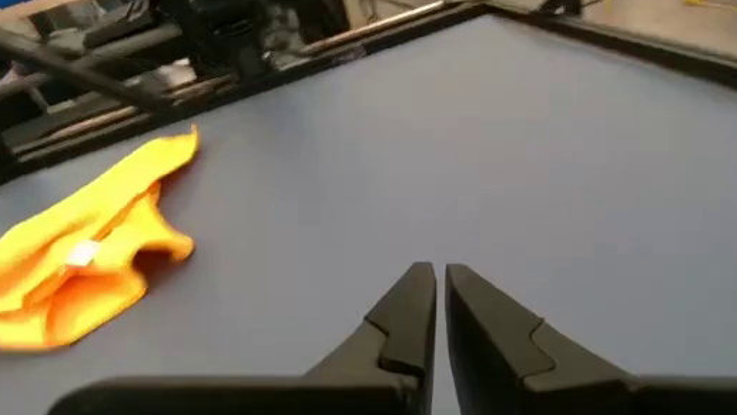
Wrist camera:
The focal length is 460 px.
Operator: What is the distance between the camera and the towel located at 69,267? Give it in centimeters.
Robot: 35.1 centimeters
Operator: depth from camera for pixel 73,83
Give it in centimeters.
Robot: 58.2 centimeters
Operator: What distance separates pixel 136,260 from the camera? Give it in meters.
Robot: 0.382 meters
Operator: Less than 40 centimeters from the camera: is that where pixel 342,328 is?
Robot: yes
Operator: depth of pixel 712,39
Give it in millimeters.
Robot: 2054 millimeters
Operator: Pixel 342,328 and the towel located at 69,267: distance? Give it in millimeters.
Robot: 227 millimeters
